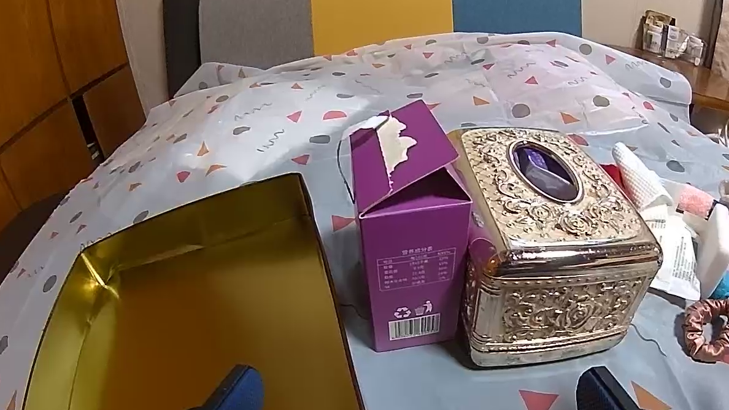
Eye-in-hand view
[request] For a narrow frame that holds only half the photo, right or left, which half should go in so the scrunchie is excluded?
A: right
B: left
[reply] B
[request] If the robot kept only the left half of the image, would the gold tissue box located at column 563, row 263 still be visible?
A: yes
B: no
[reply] B
